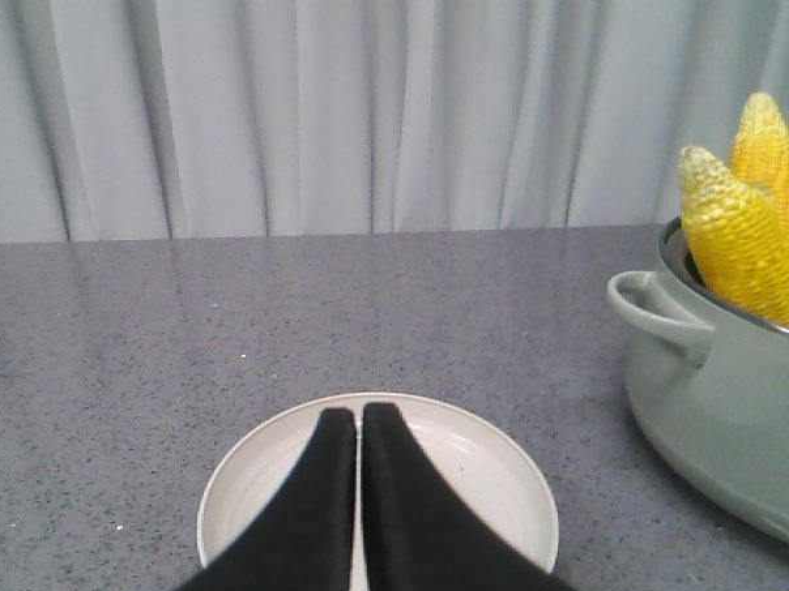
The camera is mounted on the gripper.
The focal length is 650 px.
(1) left or right to line up w/ the pale green electric pot located at (706, 362)?
Solution: Right
(2) teleop check: sideways distance from claw to the corn located at (738, 242)?
Solution: Right by 7.7 in
(3) How far to the left or right of where the gripper is pointing is the white plate located at (485, 466)?
Solution: Right by 3.2 in
(4) How far must I push the gripper forward so the fingertips line up with the corn located at (738, 242)?
Solution: 8.3 in
(5) I need the approach-axis distance from the fingertips to the pale green electric pot located at (706, 362).
Solution: 8.0 in
